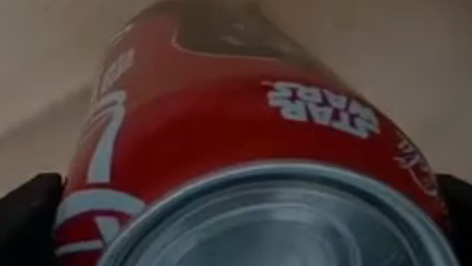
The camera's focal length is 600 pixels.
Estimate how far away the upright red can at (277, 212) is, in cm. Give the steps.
Real size ≈ 5.4 cm
Endpoints: (56, 212), (446, 212)
Apparent size = 446 - 56 = 390 px
Distance from the camera = focal length · real size / apparent size = 600 · 5.4 / 390 = 8.3 cm
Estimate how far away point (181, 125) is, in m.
0.083
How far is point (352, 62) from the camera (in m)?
0.202
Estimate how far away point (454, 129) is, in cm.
21.1
